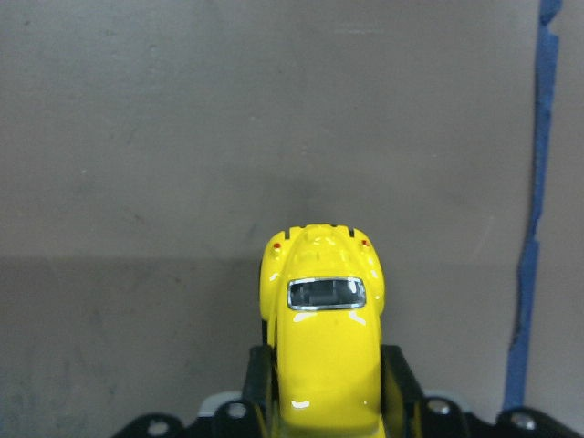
- What's the z-distance of the spot at pixel 129,161 from the camera? Roughly is fine.
- 18 cm
- Depth estimate for the spot at pixel 475,140, please. Roughly is fine.
- 19 cm
- I'd like to know how much farther the spot at pixel 438,186 is than the car at 325,315 from where the camera is. Roughly is fine.
- 4 cm
- What distance separates the spot at pixel 517,120 from the camera? Roughly is fine.
- 19 cm
- what is distance between the car at 325,315 and the spot at pixel 517,120
Roughly is fine.
- 12 cm
- What's the depth to the spot at pixel 491,83? Roughly is fine.
- 18 cm
- distance camera the spot at pixel 167,328
Roughly is fine.
- 19 cm
